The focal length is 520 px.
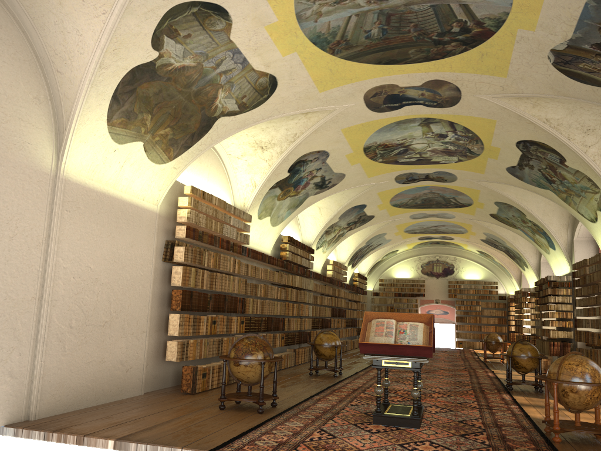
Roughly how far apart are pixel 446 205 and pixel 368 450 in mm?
19657

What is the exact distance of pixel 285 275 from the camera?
1933 cm

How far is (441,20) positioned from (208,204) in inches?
278

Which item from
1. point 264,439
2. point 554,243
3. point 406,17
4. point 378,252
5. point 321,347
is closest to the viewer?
point 264,439

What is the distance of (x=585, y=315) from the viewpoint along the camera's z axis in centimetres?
1494

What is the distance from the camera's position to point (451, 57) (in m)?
11.1

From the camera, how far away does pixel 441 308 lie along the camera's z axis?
3922 centimetres

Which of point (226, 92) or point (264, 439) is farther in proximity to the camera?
point (226, 92)

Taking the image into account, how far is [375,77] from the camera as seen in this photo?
1228cm

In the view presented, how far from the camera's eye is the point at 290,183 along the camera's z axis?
1724 centimetres

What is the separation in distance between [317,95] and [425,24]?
338 centimetres

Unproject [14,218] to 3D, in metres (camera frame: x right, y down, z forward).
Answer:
(-4.46, -0.28, 8.12)

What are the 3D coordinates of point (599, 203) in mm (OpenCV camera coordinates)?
(8427, -914, 14665)

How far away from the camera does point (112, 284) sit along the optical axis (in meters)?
10.3

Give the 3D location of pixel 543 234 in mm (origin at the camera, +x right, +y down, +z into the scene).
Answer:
(10243, -55, 21963)

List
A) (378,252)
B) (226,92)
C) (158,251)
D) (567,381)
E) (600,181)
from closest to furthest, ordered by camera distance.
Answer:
(567,381) < (226,92) < (158,251) < (600,181) < (378,252)

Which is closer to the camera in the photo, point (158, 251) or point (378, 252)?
point (158, 251)

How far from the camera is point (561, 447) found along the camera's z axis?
318 inches

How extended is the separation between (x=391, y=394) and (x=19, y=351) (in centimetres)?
834

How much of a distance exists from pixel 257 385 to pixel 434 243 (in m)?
27.6

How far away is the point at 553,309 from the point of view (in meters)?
20.4

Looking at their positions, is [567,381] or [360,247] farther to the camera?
[360,247]

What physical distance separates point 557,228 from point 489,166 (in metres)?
5.17
